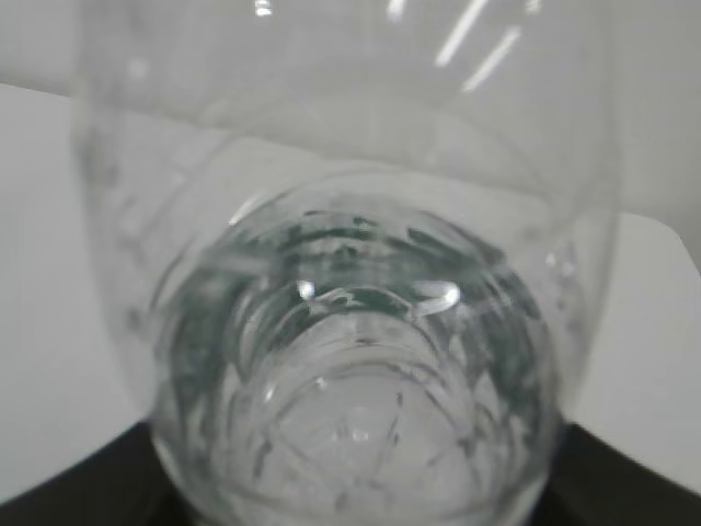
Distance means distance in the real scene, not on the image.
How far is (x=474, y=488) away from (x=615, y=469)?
41mm

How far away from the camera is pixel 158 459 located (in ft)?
0.24

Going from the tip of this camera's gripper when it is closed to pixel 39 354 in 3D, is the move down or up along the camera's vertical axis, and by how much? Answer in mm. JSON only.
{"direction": "down", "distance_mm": 36}

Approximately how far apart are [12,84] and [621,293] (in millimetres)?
622

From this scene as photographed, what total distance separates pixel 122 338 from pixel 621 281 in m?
0.38

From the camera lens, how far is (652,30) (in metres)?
0.43

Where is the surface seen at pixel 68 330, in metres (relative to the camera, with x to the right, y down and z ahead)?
(-0.167, 0.051, 0.319)

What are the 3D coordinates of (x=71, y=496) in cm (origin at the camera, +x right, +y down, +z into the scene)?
(-3.3, 3.0, 6.4)

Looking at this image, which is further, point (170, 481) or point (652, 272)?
point (652, 272)

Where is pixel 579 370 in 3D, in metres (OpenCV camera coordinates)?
(0.147, 0.082, 0.351)

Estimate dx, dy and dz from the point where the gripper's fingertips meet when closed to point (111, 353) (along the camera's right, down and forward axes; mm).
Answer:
(-138, 37, 189)

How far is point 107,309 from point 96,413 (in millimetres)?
73

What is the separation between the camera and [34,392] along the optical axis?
0.929ft

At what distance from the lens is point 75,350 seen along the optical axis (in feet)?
1.01

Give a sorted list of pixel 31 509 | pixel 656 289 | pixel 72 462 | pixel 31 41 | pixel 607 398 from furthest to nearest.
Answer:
pixel 31 41, pixel 656 289, pixel 607 398, pixel 72 462, pixel 31 509

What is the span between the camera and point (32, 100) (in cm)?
52.8

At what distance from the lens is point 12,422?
0.882 ft

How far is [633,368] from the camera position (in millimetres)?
366

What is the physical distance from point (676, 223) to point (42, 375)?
1.781 feet

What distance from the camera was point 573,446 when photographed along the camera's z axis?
0.08 metres

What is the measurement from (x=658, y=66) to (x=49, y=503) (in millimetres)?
508

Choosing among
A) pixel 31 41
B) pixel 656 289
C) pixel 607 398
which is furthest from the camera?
pixel 31 41

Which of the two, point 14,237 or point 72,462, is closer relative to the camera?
point 72,462

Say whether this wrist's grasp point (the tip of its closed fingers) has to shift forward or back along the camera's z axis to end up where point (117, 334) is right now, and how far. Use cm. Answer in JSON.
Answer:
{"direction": "forward", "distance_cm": 19.7}

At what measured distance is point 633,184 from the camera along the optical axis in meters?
0.52

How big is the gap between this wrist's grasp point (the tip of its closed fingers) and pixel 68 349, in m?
0.25

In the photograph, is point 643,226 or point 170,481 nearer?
point 170,481
